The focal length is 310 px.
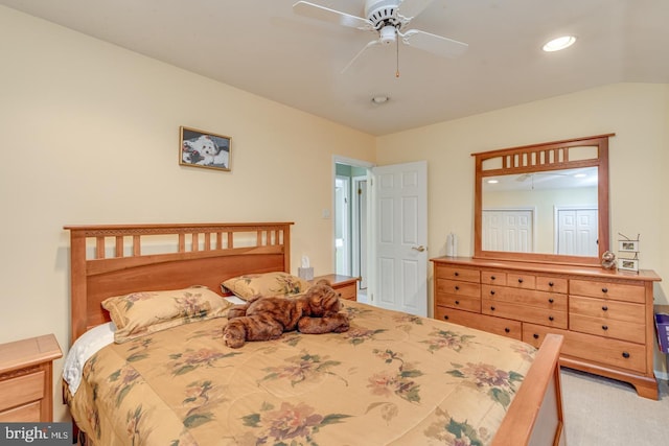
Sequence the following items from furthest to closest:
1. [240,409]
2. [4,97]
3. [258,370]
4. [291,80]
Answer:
[291,80] → [4,97] → [258,370] → [240,409]

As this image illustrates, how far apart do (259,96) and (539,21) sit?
2.22m

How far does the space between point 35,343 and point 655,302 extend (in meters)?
4.38

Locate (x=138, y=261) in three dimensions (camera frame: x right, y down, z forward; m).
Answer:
(-1.33, 0.26, 2.08)

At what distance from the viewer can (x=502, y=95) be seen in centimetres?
293

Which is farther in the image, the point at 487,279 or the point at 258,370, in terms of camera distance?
the point at 487,279

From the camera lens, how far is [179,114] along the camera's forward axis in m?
2.38

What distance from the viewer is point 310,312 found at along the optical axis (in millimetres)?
1886

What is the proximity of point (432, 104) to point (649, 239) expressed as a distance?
2.21m

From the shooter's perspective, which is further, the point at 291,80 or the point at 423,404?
the point at 291,80

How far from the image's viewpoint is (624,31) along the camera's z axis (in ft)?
6.23

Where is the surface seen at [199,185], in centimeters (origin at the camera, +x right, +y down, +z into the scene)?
(-110, -31, 250)

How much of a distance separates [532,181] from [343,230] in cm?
325

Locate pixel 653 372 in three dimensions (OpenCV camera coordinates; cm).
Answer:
(251, 117, 241)

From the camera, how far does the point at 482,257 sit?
339 cm

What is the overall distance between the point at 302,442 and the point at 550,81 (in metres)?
3.21

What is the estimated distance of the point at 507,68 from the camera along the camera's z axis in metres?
2.39

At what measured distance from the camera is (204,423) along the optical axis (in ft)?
3.12

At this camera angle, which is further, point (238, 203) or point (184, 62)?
point (238, 203)

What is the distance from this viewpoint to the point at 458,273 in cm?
322

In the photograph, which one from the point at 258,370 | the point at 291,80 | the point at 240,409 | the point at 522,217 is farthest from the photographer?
the point at 522,217

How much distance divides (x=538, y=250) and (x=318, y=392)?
287cm

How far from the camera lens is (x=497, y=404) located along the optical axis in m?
1.06
